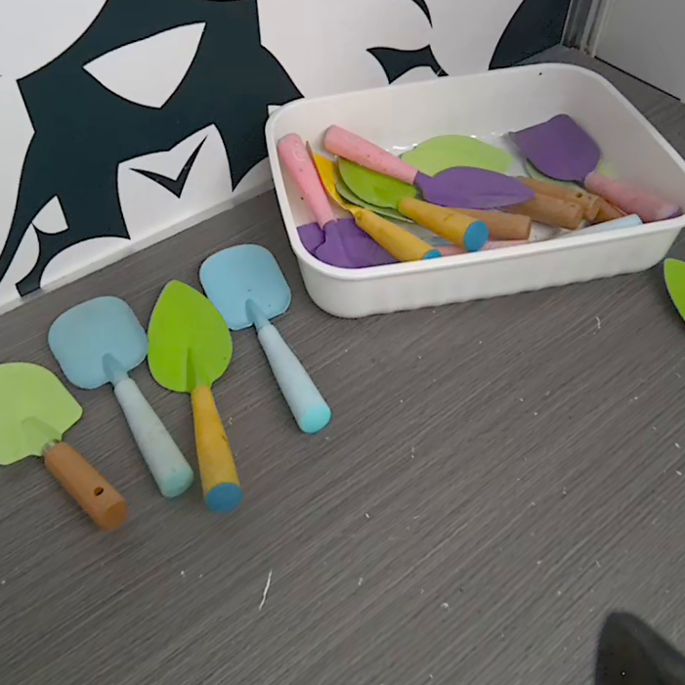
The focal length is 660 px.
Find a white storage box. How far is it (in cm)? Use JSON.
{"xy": [488, 106], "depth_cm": 69.6}
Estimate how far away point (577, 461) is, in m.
0.469
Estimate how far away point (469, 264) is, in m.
0.507
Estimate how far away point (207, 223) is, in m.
0.672
